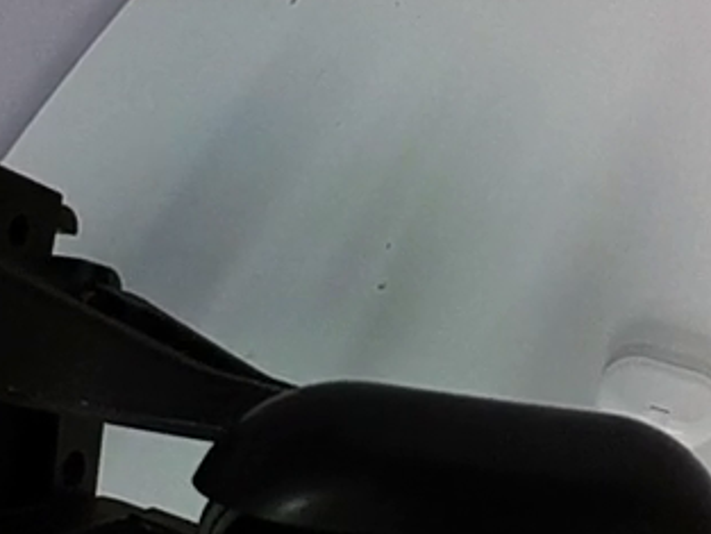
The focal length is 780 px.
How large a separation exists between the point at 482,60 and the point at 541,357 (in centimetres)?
21.2

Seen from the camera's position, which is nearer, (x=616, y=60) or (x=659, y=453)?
(x=659, y=453)

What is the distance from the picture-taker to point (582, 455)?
81mm

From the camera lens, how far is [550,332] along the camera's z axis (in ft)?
1.371

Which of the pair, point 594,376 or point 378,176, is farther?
point 378,176

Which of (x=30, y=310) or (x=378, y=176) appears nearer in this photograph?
(x=30, y=310)

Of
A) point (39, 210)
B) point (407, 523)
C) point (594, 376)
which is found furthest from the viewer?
point (594, 376)

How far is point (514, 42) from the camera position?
51.0 centimetres

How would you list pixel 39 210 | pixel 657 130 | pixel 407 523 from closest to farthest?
pixel 407 523 < pixel 39 210 < pixel 657 130

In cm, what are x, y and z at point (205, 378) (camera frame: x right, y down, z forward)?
(-2.2, 1.6, 11.2)

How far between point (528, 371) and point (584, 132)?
15.8 cm

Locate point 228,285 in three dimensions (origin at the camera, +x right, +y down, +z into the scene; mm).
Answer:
(-79, 11, 481)

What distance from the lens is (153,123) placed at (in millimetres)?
559

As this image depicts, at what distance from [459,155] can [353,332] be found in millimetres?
131

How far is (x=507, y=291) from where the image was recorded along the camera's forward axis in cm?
43.4

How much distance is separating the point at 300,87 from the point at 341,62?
0.034 meters

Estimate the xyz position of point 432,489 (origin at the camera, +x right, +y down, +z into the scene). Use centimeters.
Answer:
(0.8, 2.3, 7.8)

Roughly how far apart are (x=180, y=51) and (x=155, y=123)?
69 mm

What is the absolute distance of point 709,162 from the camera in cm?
43.7

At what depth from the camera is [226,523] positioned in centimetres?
9.5

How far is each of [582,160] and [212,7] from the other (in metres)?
0.322

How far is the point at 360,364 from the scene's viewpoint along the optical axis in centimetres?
43.7

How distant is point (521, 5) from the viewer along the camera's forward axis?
52.3cm
